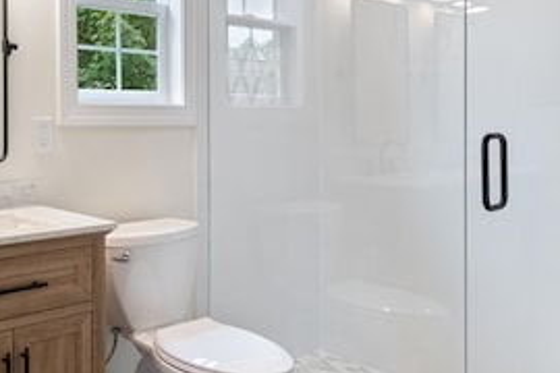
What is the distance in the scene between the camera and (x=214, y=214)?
9.58ft

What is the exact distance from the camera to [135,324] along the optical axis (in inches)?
88.9

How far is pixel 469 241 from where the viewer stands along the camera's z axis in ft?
9.91

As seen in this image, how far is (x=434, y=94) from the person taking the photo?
2.97 m

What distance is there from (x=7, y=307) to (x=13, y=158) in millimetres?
691

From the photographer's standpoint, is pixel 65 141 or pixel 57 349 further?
pixel 65 141

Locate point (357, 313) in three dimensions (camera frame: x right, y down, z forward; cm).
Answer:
(34, 61, 330)

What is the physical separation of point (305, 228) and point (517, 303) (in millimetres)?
938

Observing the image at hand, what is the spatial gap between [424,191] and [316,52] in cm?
82

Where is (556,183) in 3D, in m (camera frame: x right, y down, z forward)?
(1.06, -0.03, 2.85)

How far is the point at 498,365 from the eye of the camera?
302 centimetres

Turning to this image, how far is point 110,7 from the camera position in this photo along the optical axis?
245cm

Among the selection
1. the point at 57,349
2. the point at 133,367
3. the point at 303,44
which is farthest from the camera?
the point at 303,44

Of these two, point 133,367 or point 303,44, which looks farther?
point 303,44

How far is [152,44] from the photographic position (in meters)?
2.66

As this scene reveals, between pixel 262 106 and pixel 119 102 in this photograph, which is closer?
pixel 119 102

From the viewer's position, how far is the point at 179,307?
2.39m

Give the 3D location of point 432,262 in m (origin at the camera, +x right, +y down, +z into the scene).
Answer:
(0.65, 0.32, 3.12)

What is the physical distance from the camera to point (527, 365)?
2.96 metres

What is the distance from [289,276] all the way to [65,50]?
162cm

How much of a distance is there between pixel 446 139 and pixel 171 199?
1.23 m

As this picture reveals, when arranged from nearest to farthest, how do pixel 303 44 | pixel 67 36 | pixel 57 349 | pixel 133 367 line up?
pixel 57 349, pixel 67 36, pixel 133 367, pixel 303 44

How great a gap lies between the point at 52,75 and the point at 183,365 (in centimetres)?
114
